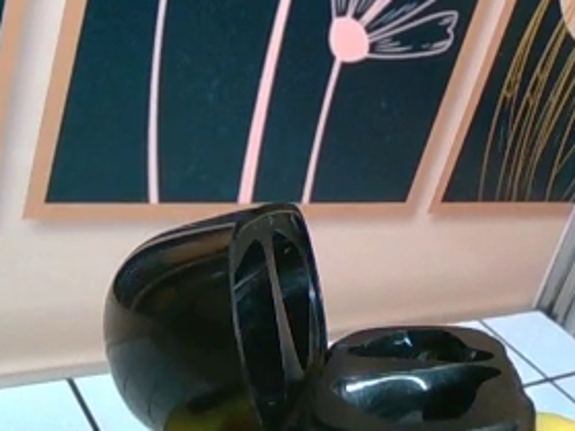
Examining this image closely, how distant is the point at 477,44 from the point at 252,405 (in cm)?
63.0

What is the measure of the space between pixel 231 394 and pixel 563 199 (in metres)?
0.821

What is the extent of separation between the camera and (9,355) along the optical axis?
57.3 cm

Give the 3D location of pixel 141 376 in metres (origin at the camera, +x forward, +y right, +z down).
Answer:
(0.076, -0.013, 0.014)

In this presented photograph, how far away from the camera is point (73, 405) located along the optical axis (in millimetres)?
548

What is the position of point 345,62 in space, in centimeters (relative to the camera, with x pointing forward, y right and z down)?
(60.0, 4.3, -11.3)

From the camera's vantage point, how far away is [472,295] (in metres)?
0.830

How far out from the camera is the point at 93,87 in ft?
1.684

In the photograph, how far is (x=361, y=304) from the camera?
741 mm

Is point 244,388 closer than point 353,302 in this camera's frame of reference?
Yes

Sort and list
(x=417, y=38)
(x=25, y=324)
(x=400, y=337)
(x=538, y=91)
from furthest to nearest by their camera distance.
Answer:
(x=538, y=91)
(x=417, y=38)
(x=25, y=324)
(x=400, y=337)

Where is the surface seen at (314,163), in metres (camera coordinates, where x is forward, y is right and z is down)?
(0.632, 0.022, -0.040)

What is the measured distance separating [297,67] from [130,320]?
51.9cm

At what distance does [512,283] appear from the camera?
85.6 cm

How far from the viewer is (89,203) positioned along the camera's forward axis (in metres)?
0.551

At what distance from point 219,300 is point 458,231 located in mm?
717

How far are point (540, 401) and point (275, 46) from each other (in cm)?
37.8

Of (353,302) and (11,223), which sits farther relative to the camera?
(353,302)

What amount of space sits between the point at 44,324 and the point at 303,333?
0.515 meters

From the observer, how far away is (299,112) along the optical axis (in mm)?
601

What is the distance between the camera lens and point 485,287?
2.736 ft

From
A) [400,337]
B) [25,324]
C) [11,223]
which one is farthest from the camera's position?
[25,324]

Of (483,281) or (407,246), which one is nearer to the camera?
(407,246)
